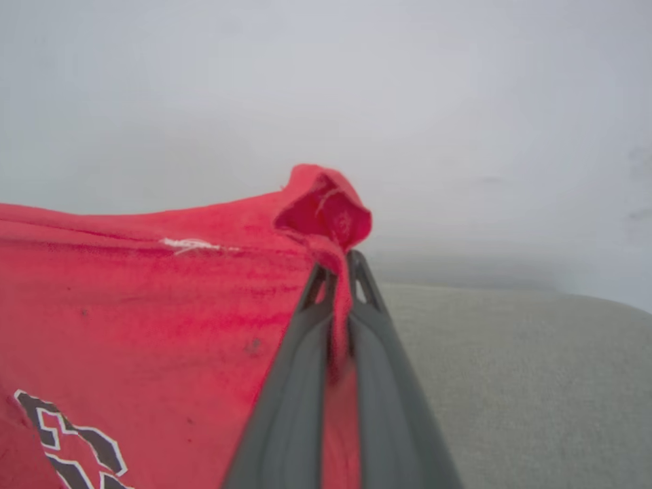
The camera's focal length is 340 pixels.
Query: With pixel x=527, y=399 as zero, what's the depth of pixel x=446, y=222?
Result: 19.3 cm
Query: In this picture, how far from the camera is pixel x=587, y=156?
Result: 37.5 cm
Query: How much more depth does pixel x=638, y=282 have than pixel x=635, y=320?
Result: 16.8 cm
Query: For this image, is pixel x=538, y=160 less than 70 cm away from the camera?
Result: Yes
Query: how far away is pixel x=30, y=122 from the camera in this shot
Result: 46.2 cm
Query: I'm wondering how far pixel x=635, y=320 is from pixel x=527, y=399.
Result: 17.8 cm
